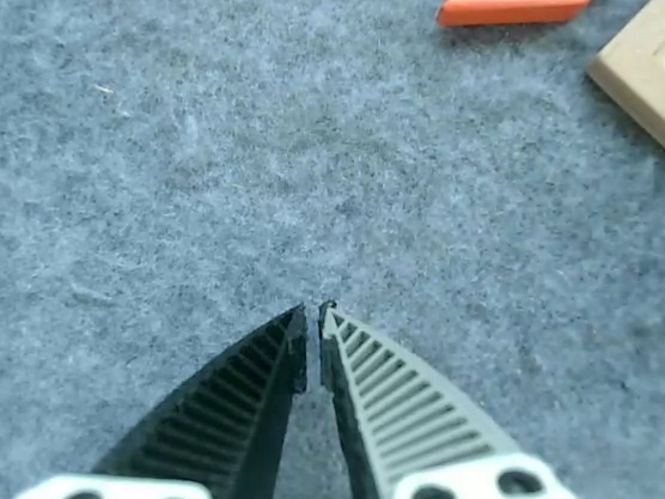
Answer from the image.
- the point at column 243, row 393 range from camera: 4 inches
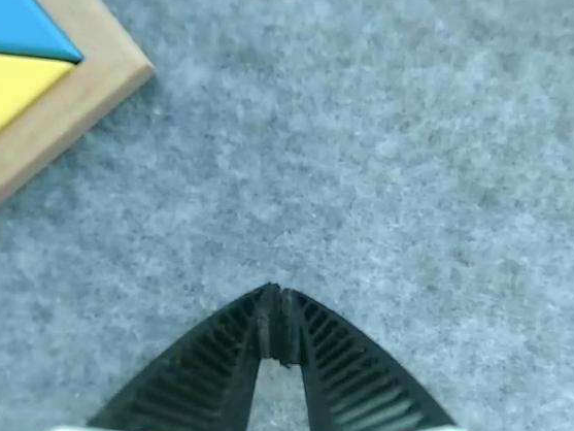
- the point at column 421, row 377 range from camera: 5 inches
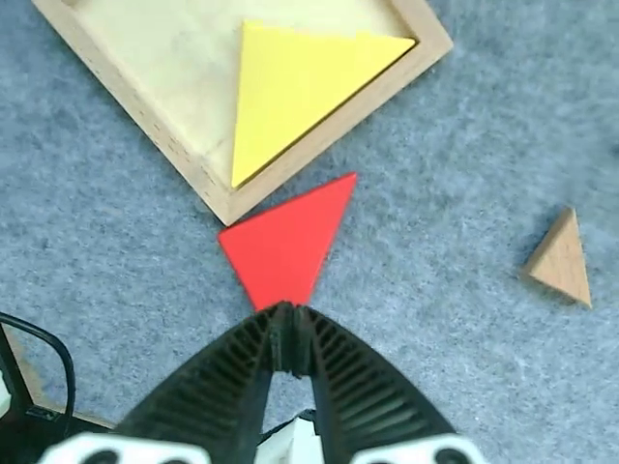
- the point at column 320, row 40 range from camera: 7 inches
